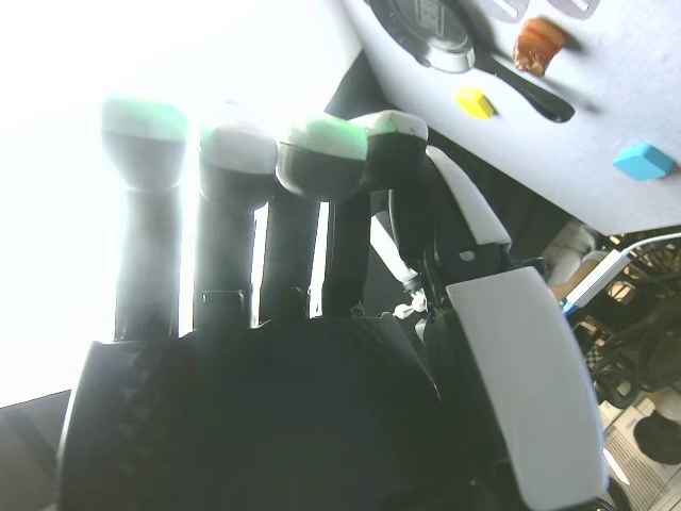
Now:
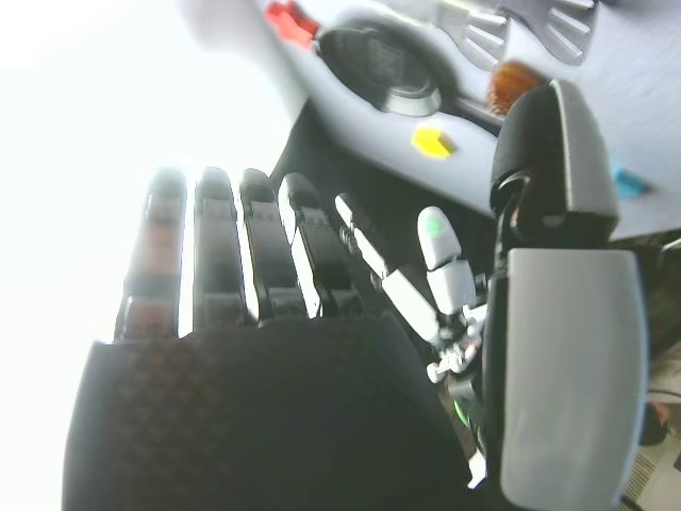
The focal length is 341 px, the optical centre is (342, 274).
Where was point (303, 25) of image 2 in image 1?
out of view
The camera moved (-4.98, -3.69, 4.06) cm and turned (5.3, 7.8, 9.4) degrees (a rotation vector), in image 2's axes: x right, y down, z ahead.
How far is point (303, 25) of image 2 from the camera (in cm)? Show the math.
In image 1: out of view, so can't triangulate
Estimated depth: about 38.2 cm
